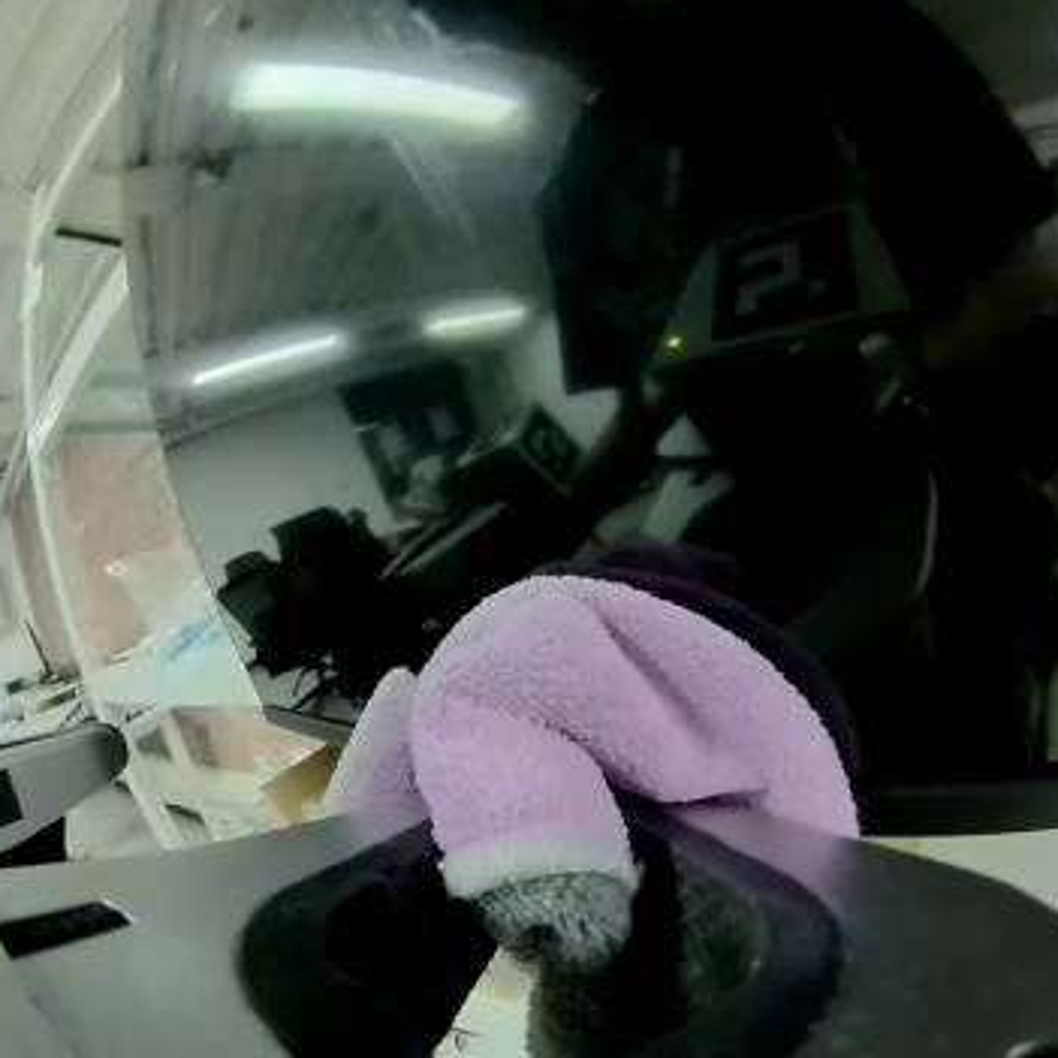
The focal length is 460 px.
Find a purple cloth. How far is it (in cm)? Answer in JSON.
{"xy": [574, 694], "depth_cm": 8.0}
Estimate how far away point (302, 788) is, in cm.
50.8
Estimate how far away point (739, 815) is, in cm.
7.9
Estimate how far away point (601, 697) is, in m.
0.08
